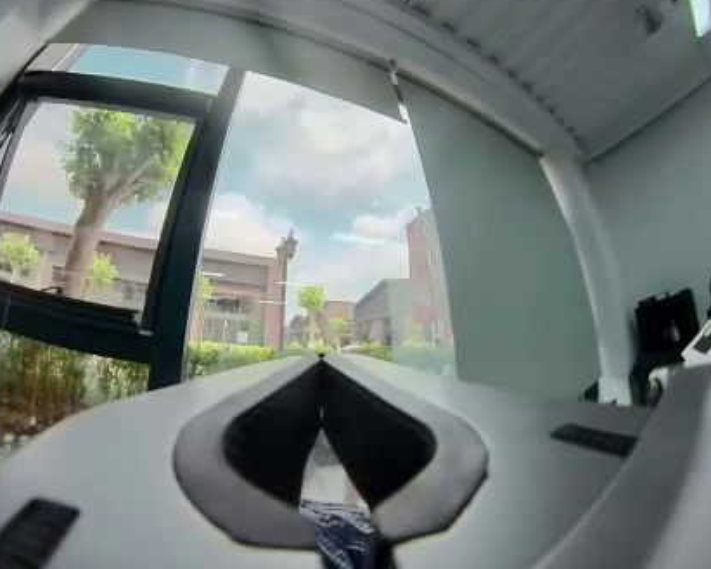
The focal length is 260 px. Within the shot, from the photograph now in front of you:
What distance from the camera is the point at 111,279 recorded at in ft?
1.711

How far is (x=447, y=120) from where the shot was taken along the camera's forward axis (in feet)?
4.311

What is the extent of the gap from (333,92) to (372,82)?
32.2 cm

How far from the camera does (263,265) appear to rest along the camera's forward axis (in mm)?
714

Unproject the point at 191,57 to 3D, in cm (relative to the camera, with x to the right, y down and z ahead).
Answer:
(-61.3, -84.6, 61.9)

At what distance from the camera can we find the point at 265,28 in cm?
81.9

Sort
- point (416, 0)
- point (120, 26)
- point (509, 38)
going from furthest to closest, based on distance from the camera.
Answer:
point (509, 38), point (416, 0), point (120, 26)

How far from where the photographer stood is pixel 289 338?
0.734 metres

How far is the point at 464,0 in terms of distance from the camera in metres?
0.969

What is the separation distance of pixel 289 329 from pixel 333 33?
1.431 m

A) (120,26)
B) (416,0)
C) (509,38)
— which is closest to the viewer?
(120,26)

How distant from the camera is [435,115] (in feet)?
4.126

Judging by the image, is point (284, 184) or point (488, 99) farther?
point (488, 99)

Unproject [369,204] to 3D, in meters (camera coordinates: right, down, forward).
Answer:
(0.055, -0.287, 0.921)

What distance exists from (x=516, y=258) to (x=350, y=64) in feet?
4.298

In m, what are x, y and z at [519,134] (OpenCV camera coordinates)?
(1.403, -1.143, 1.764)

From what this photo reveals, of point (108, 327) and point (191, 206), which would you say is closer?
point (108, 327)

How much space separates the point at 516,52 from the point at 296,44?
1.643 metres

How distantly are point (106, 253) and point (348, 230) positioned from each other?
75.1 cm

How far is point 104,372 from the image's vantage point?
0.503 metres

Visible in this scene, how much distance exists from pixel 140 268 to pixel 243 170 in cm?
43.0

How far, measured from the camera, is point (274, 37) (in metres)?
0.834
